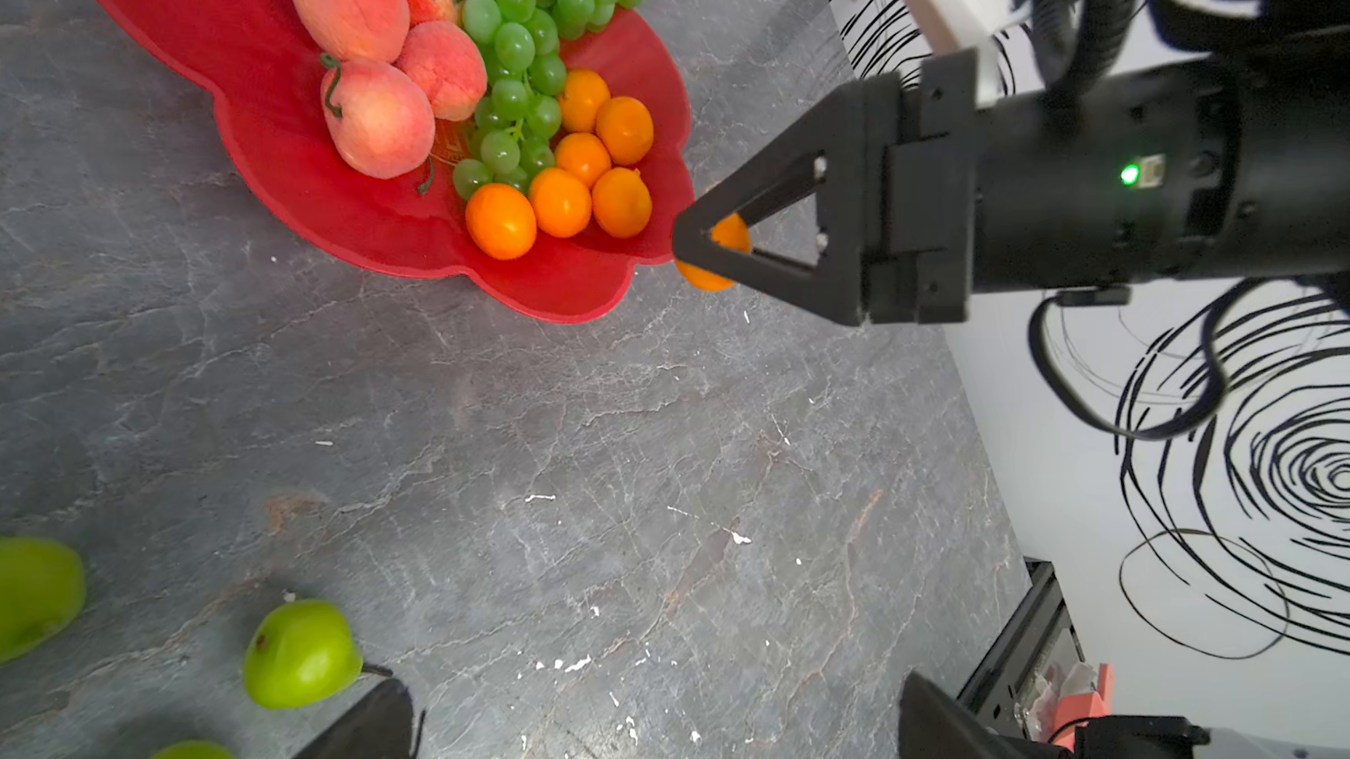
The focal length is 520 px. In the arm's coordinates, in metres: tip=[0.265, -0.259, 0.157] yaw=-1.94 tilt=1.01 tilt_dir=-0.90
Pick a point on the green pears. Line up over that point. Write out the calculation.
Green pears: pixel (302, 654)
Where the gripper would land: (420, 649)
Gap right in the picture ≈ -0.043 m
Gap up in the picture ≈ 0.002 m
Picture right, in the arm's axes = (cos(yaw), sin(yaw)) = (cos(-1.94), sin(-1.94)) = (-0.361, -0.933)
Picture up, in the arm's axes = (-sin(yaw), cos(yaw)) = (0.933, -0.361)
Move = gap right * picture right + gap up * picture up = -0.043 * (-0.361, -0.933) + 0.002 * (0.933, -0.361) = (0.017, 0.039) m
New position = tip + move = (0.265, -0.259) + (0.017, 0.039) = (0.282, -0.220) m
Length of the move = sqrt(0.017^2 + 0.039^2) = 0.043 m
Lined up to begin with (within 0.02 m)? 0.043 >= 0.02, so no
